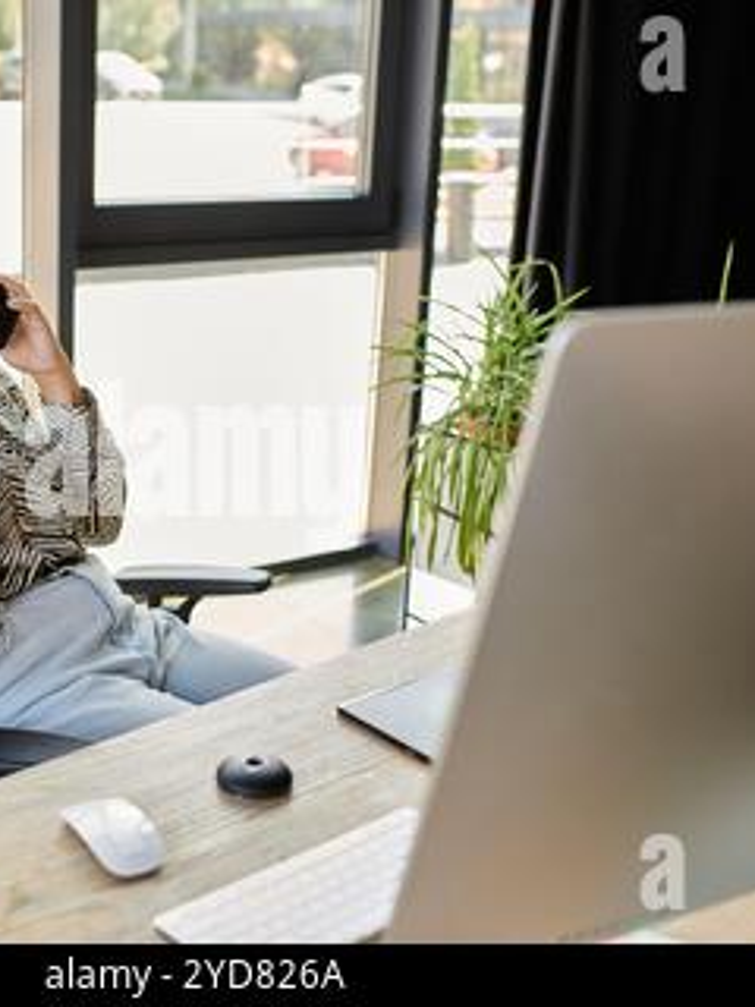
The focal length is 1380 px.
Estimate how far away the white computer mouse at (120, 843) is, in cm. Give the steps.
Edge pixels: (89, 800), (151, 875)
Physical size: about 7.9 cm
Size in pixels = sqrt((151 - 89)^2 + (875 - 800)^2) = 97 px
Distance from the camera = focal length * physical size / size in pixels = 1380 * 7.9 / 97 = 112.4 cm
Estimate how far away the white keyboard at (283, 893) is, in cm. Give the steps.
Edge pixels: (158, 933), (419, 818)
Physical size: about 22.0 cm
Size in pixels = sqrt((419 - 158)^2 + (933 - 818)^2) = 285 px
Distance from the camera = focal length * physical size / size in pixels = 1380 * 22.0 / 285 = 106.5 cm
